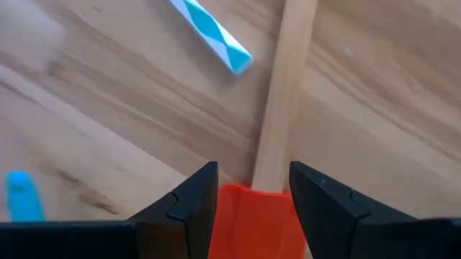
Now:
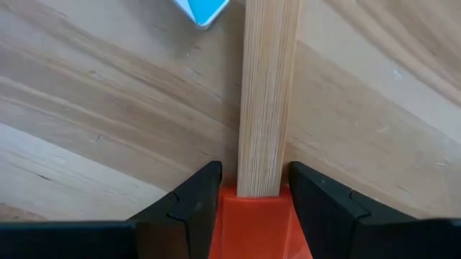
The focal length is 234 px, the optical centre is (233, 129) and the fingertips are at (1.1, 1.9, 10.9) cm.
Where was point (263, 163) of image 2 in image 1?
[273, 165]
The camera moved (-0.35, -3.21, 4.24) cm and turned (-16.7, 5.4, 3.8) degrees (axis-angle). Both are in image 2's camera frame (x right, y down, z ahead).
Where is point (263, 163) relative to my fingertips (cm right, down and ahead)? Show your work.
Match in image 1: (273, 165)
Lens distortion: small
Corrected for the turn = (273, 165) rotated by (16.7, -5.4, -3.8) degrees = (250, 94)
Shift in y = 94 - 163 = -69 px
Pixels from centre = 94 - 129 = -35 px
Depth = (focal length * move down - pixels from centre * move ahead) / shift = (234 * (-3.21) - (-35) * 4.24) / (-69) = (-751.14 - (-148.4)) / (-69) = -602.74 / (-69) = 8.7 cm
Right of the camera = (x - centre x) * depth / focal length = (263 - 233) * 8.7 / 234 = 1.1 cm
Down from the camera = (y - centre y) * depth / focal length = (163 - 129) * 8.7 / 234 = 1.3 cm
Offset = (right, down, depth) - fingertips = (1.1, 1.3, 8.7) - (1.1, 1.9, 10.9) = (0.0, -0.6, -2.2) cm
If I closed now, would that point be between the fingertips? maybe
